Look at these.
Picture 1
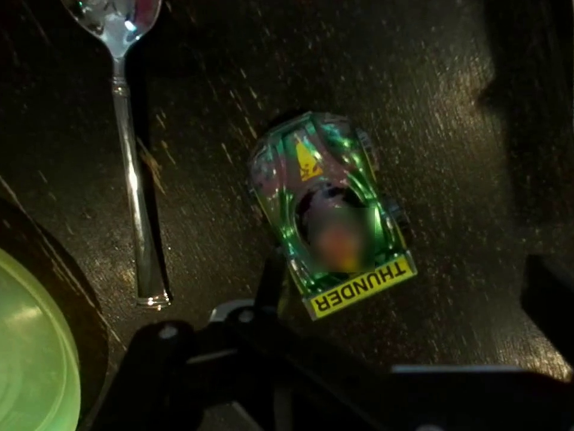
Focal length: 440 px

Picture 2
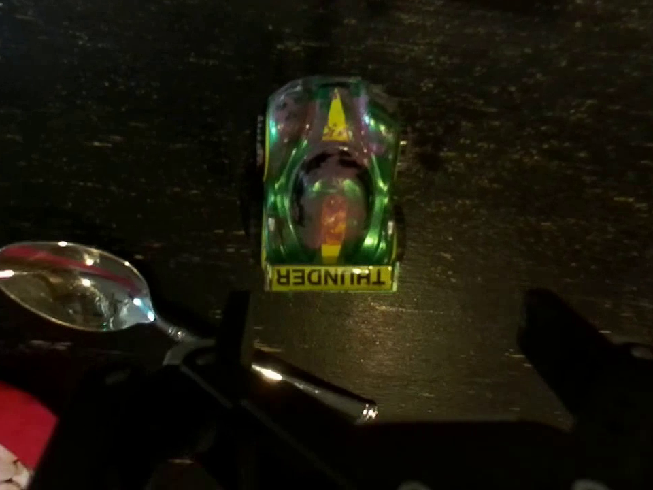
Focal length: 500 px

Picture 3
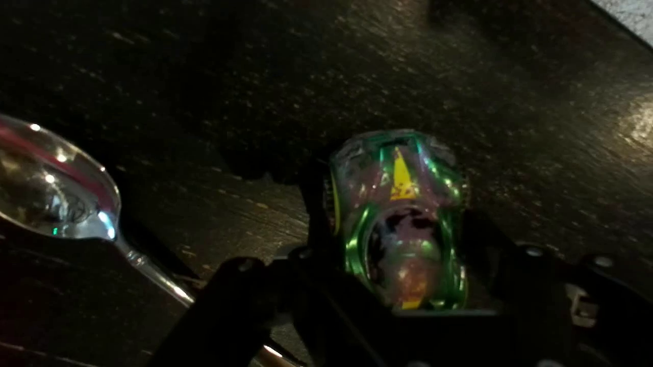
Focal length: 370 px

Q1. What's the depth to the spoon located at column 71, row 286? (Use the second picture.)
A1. 0.215 m.

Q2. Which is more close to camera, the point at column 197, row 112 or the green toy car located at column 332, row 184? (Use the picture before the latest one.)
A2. The green toy car located at column 332, row 184.

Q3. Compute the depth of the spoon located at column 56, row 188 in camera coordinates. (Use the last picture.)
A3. 0.150 m.

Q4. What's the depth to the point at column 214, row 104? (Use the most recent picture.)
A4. 0.161 m.

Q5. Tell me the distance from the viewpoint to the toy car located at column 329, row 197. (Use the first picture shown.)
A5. 0.179 m.

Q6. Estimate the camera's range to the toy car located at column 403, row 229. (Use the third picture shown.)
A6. 0.135 m.

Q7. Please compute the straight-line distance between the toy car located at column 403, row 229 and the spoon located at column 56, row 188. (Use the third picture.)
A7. 0.137 m.

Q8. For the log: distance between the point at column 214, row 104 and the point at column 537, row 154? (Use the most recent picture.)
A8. 0.159 m.

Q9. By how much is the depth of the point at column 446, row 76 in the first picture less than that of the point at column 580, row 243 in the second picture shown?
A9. 0.035 m.

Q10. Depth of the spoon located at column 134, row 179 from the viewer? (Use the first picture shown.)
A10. 0.212 m.

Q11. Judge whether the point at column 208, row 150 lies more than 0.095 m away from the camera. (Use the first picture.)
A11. Yep.

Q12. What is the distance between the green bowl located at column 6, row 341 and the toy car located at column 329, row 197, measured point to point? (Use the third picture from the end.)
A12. 0.186 m.

